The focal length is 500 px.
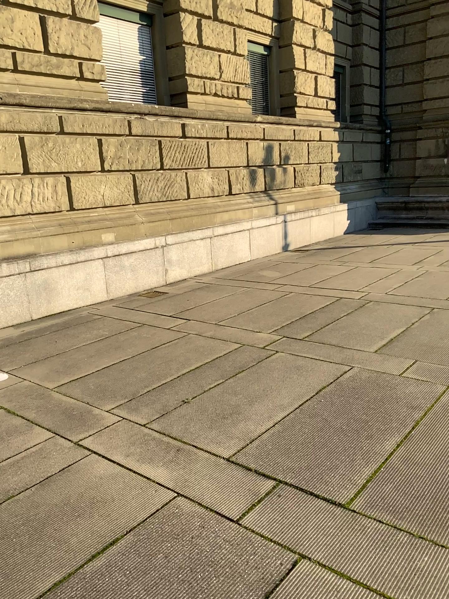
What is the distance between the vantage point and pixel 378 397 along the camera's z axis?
3531 millimetres

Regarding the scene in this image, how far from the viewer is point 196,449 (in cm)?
301

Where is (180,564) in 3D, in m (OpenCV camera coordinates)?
(-0.19, 1.15, 2.11)

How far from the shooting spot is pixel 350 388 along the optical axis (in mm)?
3719

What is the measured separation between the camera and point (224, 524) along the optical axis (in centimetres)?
233

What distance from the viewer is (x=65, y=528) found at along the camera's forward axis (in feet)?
7.79

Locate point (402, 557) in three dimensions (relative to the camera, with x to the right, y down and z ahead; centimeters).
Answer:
(71, 105, 196)

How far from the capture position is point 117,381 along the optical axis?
412 cm

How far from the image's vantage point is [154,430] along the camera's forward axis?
3264 mm

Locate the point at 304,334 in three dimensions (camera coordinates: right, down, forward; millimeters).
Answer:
(810, 419, 4984)

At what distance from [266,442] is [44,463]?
134cm

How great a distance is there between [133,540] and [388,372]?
249cm

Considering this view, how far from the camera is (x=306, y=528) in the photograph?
6.95ft

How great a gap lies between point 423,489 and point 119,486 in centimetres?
157

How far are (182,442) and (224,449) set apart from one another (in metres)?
0.28

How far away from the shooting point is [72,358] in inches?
186

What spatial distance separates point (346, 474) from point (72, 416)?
6.36 ft
